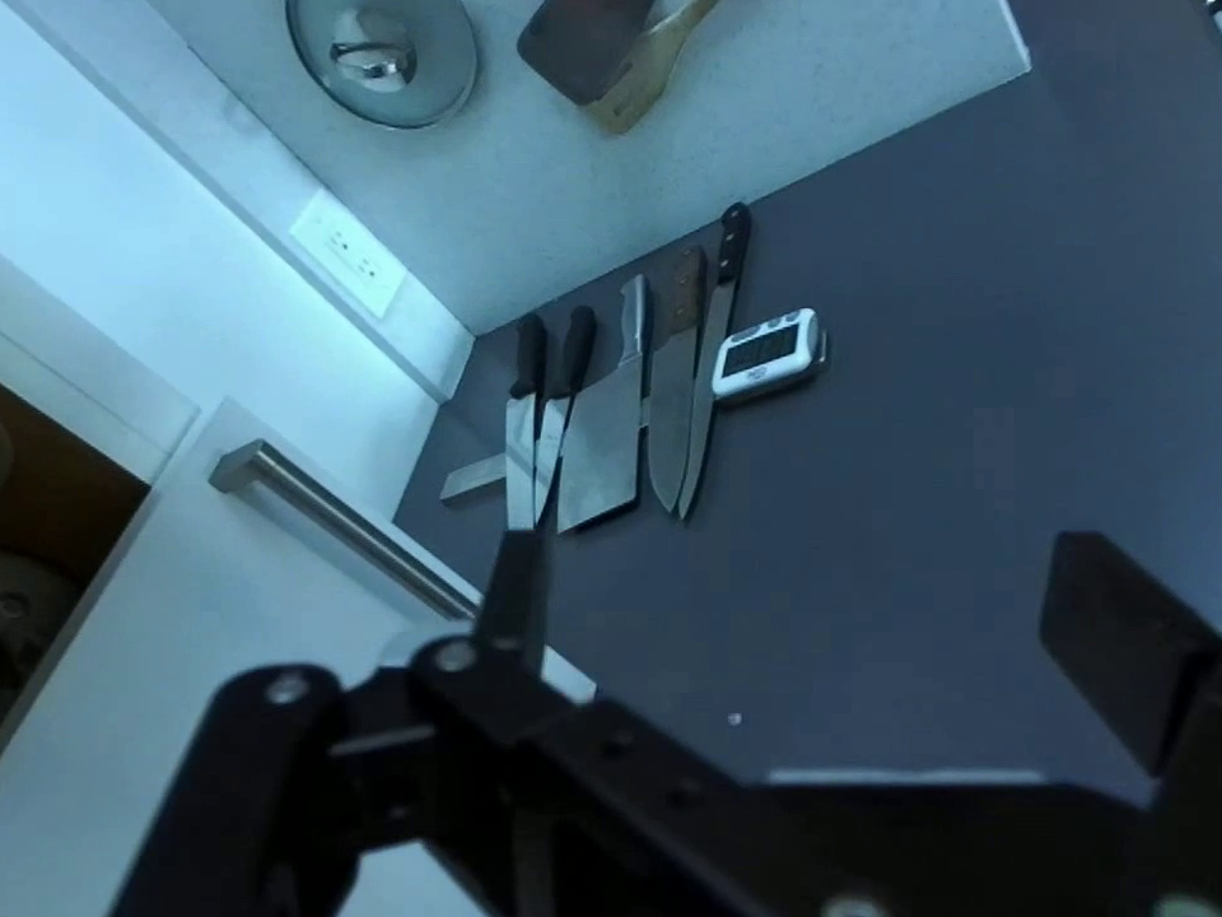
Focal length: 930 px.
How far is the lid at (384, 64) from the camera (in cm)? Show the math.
Real span: about 15.9 cm
Edge pixels: (303, 64), (476, 64)
Span in the image = 476 - 303 = 173 px
Distance = focal length * real span / span in the image = 930 * 15.9 / 173 = 85.5 cm
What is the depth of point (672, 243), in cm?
92.9
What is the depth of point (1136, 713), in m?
0.132
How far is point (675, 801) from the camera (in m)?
0.084
